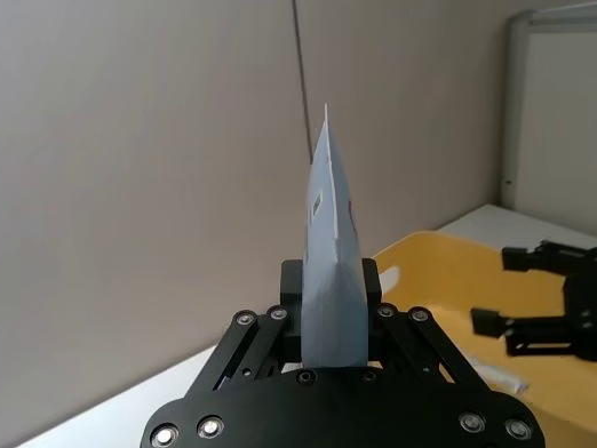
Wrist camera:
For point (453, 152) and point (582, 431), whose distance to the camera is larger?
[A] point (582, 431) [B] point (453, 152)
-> [B] point (453, 152)
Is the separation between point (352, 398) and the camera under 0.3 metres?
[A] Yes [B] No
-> [A] Yes
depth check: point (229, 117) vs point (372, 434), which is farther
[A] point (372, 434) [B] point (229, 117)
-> [B] point (229, 117)
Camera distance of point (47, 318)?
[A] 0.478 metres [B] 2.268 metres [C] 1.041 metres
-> [A] 0.478 metres
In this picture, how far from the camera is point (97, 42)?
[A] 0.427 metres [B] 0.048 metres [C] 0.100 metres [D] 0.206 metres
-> [A] 0.427 metres
